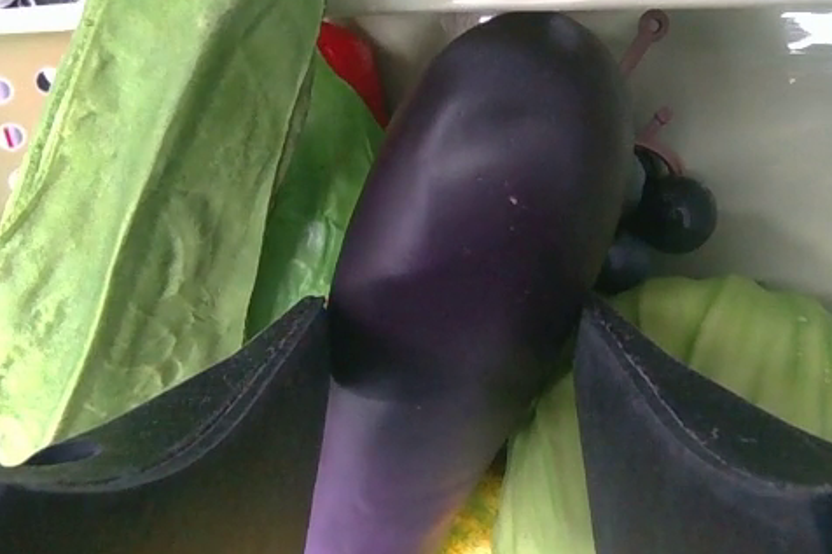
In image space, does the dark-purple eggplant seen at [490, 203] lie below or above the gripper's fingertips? above
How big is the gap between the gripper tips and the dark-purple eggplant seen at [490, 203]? 32 mm
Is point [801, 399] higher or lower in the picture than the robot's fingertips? lower
